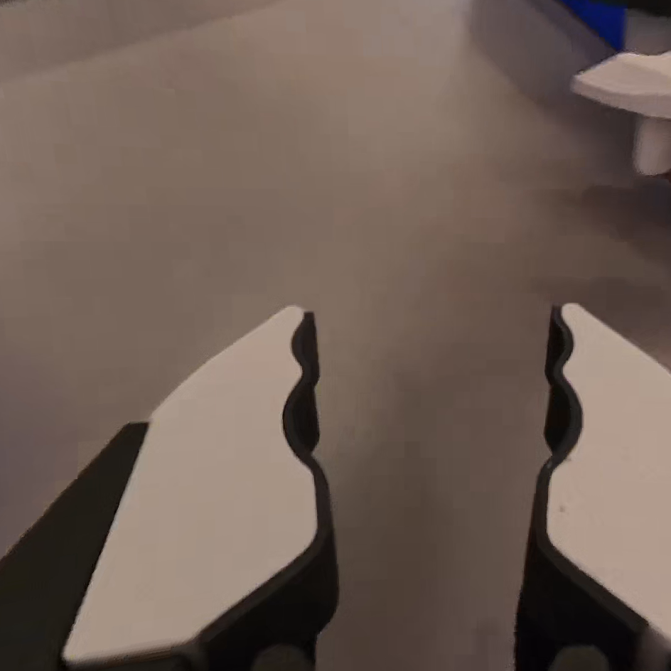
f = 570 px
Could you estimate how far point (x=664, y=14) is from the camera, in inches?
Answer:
Approx. 10.2 in.
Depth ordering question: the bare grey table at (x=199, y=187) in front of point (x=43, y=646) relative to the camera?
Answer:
No.
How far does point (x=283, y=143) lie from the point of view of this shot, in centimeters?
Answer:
Approx. 33.9 cm.
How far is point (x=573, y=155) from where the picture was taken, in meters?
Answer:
Approx. 0.356 m.
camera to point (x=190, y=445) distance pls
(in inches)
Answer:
Approx. 3.6 in.
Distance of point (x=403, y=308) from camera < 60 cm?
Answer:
Yes.
